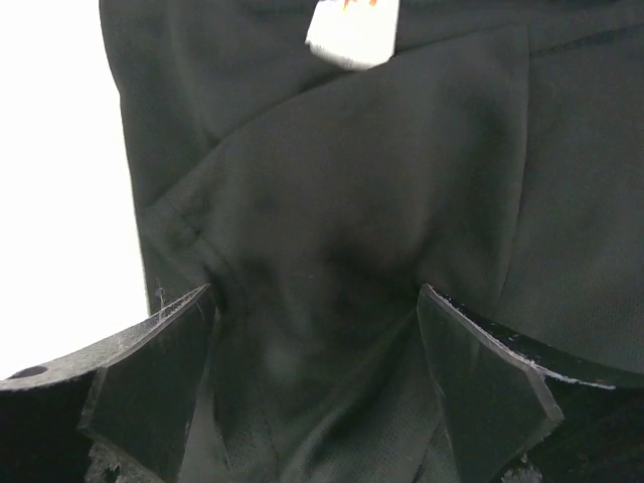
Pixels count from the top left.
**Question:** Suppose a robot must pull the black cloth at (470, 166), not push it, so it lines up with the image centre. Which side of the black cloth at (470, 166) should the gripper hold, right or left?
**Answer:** left

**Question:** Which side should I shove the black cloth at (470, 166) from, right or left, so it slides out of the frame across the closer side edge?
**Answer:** left

